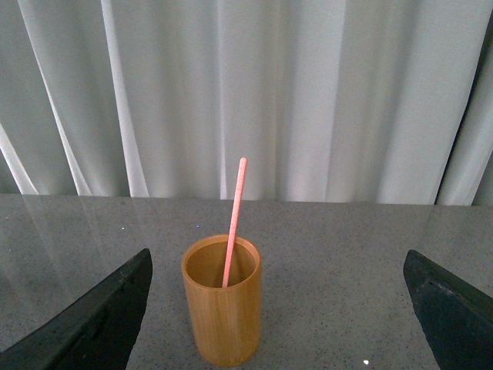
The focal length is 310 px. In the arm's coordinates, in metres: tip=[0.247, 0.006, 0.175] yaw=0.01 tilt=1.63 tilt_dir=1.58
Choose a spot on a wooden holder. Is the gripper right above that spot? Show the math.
Wooden holder: pixel (222, 324)
Spot straight below the gripper: below the image
Error right in the image ≈ -0.039 m
Error up in the image ≈ 0.132 m
Image right, in the arm's axes = (cos(yaw), sin(yaw)) = (cos(0.01), sin(0.01)) = (1.000, 0.010)
Image up, in the arm's axes = (-sin(yaw), cos(yaw)) = (-0.010, 1.000)
Move = error right × image right + error up × image up = -0.039 × (1.000, 0.010) + 0.132 × (-0.010, 1.000) = (-0.040, 0.132) m
Goal = tip + move = (0.247, 0.006) + (-0.040, 0.132) = (0.207, 0.138) m
Distance to move = √((-0.040)² + 0.132²) = 0.138 m
Lined up (within 0.02 m)? 0.138 ≥ 0.02, so no
